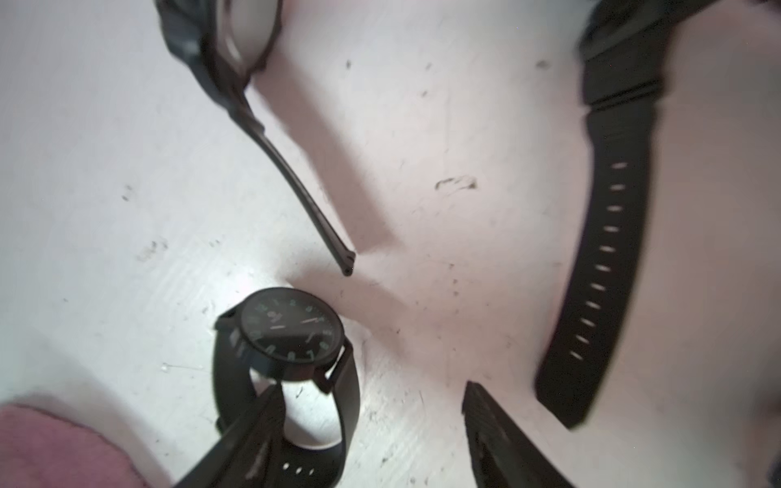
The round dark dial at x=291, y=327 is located 4 centimetres from the end effector's fingertips.
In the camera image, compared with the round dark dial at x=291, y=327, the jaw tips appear lower.
